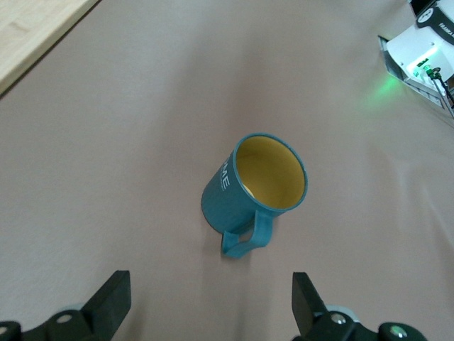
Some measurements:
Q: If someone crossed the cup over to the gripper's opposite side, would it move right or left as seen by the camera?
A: Left
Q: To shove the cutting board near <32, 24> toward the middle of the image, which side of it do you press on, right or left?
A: Left
